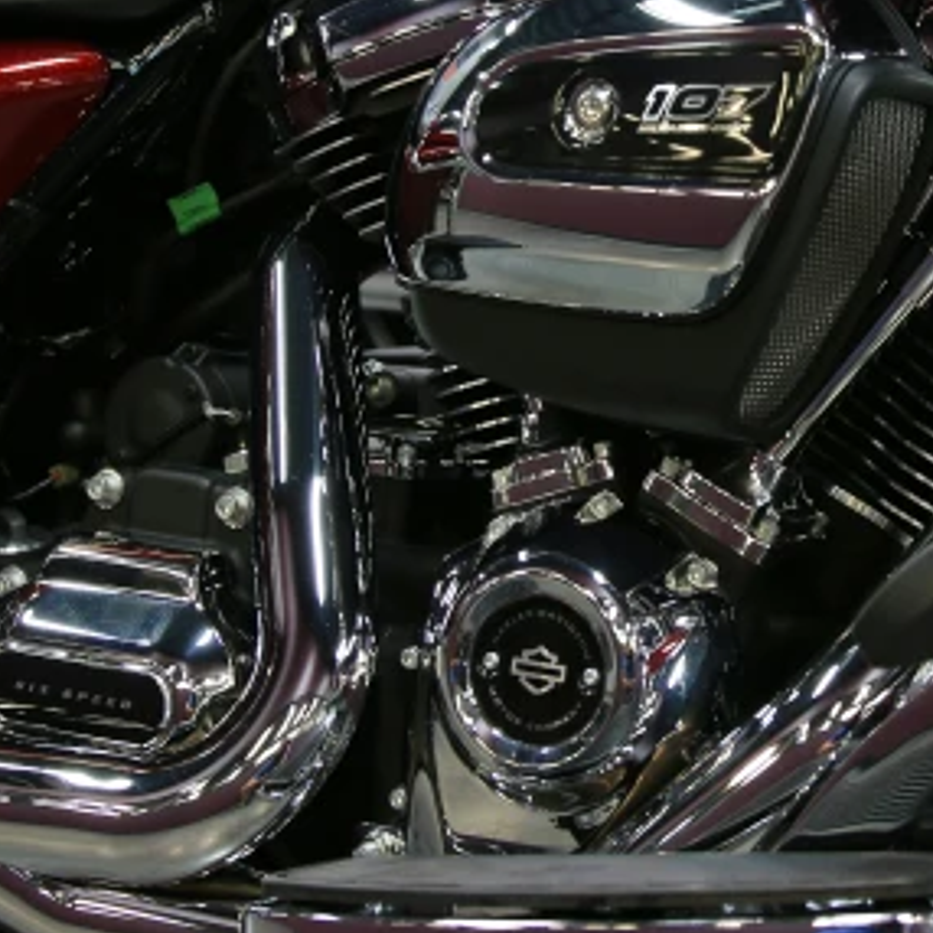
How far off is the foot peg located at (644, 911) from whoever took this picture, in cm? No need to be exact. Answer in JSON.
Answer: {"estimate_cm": 112}
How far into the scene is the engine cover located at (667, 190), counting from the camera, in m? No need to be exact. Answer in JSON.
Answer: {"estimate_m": 1.16}
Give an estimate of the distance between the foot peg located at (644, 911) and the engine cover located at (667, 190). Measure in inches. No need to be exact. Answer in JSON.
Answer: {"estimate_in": 11}
